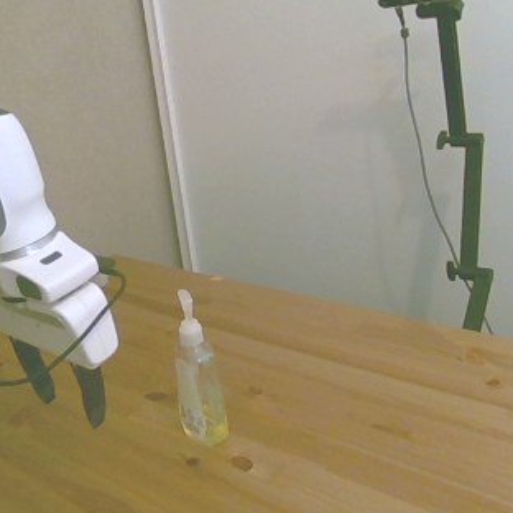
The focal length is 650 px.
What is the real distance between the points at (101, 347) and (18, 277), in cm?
10.3
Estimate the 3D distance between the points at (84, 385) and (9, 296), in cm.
11.9
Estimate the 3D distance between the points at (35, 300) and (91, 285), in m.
0.054
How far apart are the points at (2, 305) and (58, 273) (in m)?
0.133
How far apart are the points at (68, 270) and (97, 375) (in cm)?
13.8
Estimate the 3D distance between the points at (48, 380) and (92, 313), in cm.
18.5
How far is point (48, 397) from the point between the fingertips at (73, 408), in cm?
4.0
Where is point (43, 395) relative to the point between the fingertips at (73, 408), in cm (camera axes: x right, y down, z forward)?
-3.7, -0.9, 1.7
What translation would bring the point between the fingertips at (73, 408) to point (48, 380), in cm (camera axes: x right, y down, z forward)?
-3.3, -2.5, 2.1
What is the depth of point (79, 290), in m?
0.620
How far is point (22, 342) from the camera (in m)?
0.720
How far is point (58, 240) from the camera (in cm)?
64.9
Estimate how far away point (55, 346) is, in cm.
65.5
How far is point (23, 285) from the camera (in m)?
0.612
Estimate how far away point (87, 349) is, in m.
0.613
